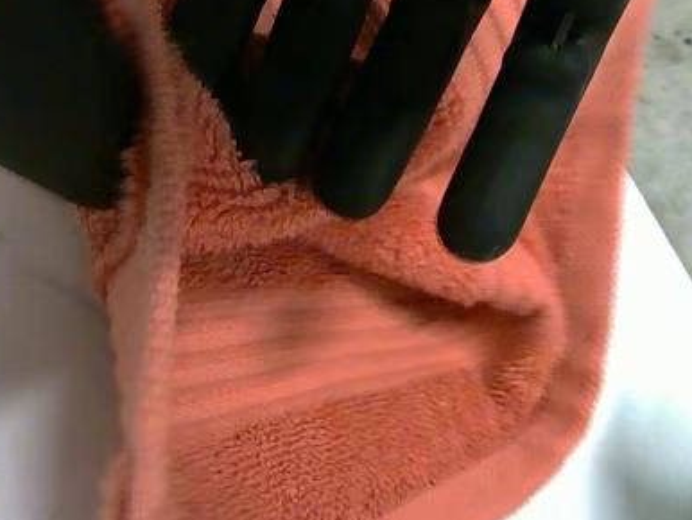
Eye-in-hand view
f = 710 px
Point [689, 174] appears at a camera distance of 56cm.
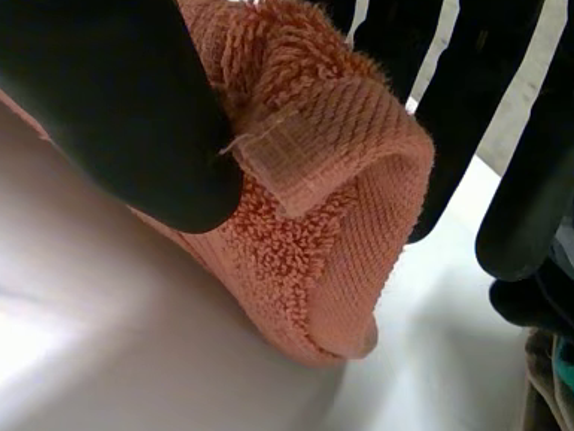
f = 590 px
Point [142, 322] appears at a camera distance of 21cm.
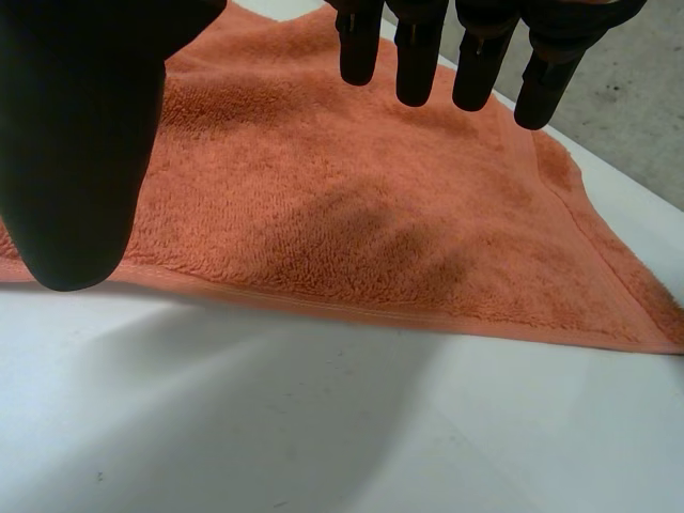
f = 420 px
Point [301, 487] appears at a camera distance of 13cm.
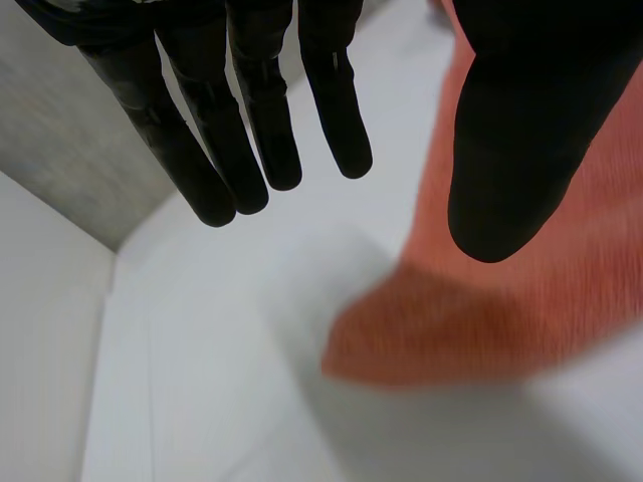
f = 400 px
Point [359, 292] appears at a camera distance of 24cm.
